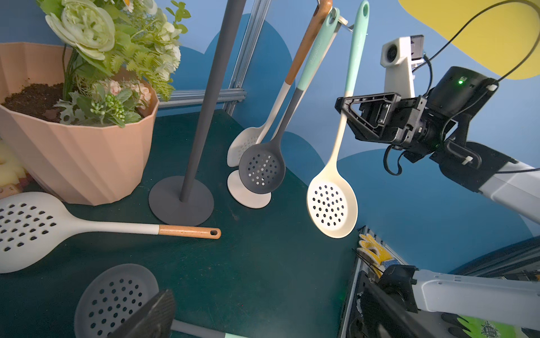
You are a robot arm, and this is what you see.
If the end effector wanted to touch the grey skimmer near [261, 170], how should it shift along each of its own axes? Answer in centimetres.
1.1 left, 7.8 down and 32.4 forward

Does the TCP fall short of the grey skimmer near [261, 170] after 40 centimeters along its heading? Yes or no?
no

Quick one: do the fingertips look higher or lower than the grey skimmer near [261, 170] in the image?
lower

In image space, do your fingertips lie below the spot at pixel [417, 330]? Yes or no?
no

